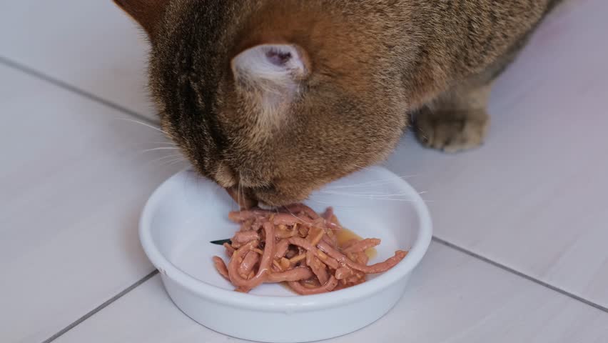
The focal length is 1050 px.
In the real world, the longest dimension of the bowl rim is about 125 mm.
